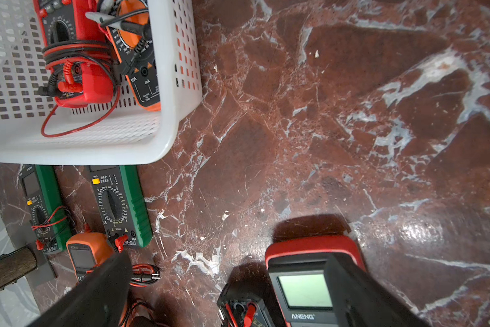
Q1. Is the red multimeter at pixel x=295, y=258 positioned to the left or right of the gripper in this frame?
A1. right

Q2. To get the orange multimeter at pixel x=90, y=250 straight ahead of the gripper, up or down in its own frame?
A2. down

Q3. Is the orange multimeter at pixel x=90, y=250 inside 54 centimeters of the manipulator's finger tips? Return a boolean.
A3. true

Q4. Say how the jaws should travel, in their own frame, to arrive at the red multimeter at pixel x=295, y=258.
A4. 6.6 centimeters right; 9.4 centimeters down; 7.1 centimeters forward

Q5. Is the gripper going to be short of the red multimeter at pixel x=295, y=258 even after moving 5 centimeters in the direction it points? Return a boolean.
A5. true

